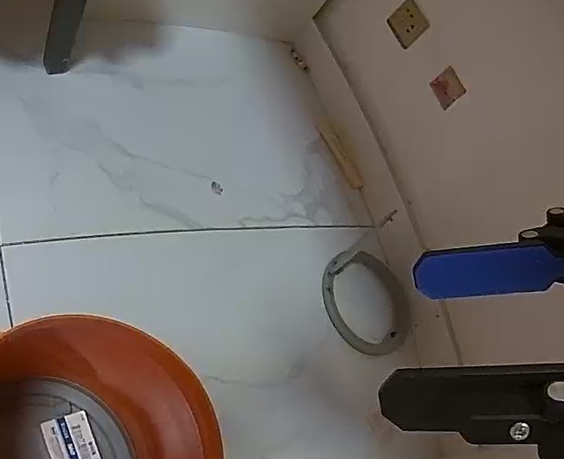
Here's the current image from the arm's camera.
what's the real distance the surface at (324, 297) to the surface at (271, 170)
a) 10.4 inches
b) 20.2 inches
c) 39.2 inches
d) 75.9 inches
a)
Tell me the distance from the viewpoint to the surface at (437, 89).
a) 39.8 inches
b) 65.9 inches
a)
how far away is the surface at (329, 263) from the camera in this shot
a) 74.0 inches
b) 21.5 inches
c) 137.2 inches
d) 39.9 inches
d)
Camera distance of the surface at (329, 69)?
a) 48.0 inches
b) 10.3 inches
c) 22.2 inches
a)
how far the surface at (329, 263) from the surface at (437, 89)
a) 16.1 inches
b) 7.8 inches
a)
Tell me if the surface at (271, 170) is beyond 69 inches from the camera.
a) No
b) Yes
a)
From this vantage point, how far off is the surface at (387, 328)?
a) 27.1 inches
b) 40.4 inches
b)
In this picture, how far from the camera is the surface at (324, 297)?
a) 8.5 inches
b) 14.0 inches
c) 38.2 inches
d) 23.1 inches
c)
